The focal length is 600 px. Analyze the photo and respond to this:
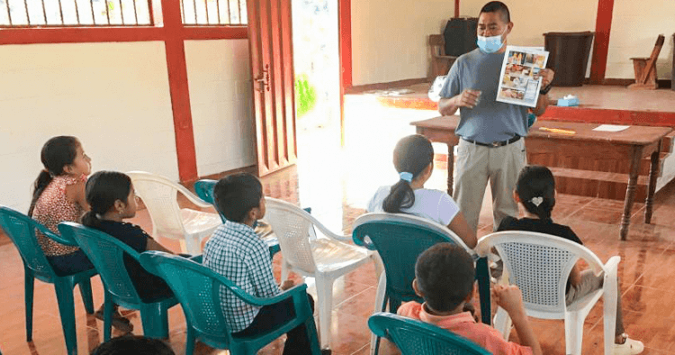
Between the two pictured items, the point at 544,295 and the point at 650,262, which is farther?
the point at 650,262

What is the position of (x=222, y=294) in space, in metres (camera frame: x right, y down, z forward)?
(-0.37, 0.38, 1.95)

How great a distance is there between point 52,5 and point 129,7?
0.70m

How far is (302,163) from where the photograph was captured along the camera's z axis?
6.69 metres

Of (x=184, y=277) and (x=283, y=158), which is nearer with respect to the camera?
(x=184, y=277)

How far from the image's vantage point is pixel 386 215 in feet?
7.10

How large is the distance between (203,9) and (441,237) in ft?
14.6

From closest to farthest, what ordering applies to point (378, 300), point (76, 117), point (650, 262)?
point (378, 300), point (650, 262), point (76, 117)

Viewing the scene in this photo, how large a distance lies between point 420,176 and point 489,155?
3.07ft

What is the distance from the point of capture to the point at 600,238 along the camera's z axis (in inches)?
158

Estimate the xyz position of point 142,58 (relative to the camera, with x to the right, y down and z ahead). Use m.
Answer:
(-1.67, -1.02, 5.18)

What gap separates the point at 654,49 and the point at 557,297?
678cm

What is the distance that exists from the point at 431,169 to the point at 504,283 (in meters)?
0.53

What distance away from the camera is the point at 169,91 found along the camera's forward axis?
5.43 m

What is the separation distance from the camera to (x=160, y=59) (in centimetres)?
532

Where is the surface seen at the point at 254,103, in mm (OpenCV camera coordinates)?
(-823, -735, 5943)

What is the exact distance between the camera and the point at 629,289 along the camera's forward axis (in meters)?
3.19

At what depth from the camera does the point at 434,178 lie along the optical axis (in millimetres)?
5920

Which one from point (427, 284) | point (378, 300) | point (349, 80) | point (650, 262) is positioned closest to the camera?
point (427, 284)

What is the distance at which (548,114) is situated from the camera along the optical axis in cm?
617

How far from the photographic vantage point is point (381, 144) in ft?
22.6

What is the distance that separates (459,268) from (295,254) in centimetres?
123

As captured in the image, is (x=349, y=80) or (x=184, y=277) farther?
(x=349, y=80)
